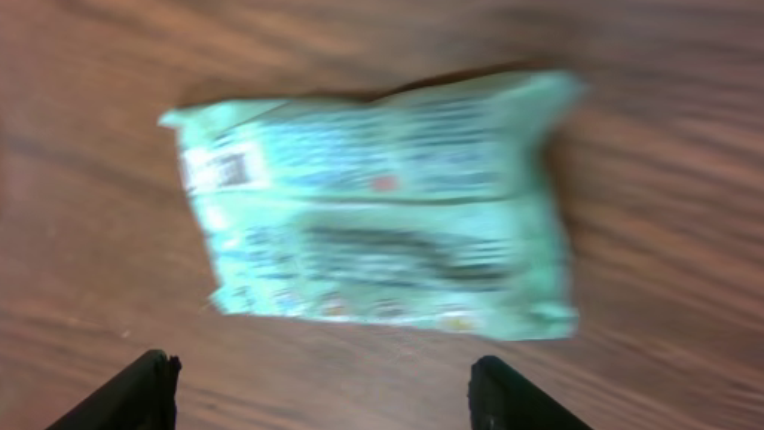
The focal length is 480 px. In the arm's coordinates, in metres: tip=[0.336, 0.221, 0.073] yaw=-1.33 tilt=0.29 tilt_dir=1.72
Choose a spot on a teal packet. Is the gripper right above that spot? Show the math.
Teal packet: pixel (375, 206)
Going straight down, the gripper lands at: (396, 234)
Gap right in the picture: about -0.007 m
Gap up in the picture: about 0.009 m
Picture right, in the arm's axes = (cos(yaw), sin(yaw)) = (cos(-1.33), sin(-1.33)) = (0.238, -0.971)
Picture up, in the arm's axes = (-sin(yaw), cos(yaw)) = (0.971, 0.238)
Move = gap right * picture right + gap up * picture up = -0.007 * (0.238, -0.971) + 0.009 * (0.971, 0.238) = (0.007, 0.009) m
New position = tip + move = (0.336, 0.221) + (0.007, 0.009) = (0.343, 0.230) m
Length of the move = sqrt(0.007^2 + 0.009^2) = 0.011 m
Lined up (within 0.02 m)? 0.011 < 0.02, so yes
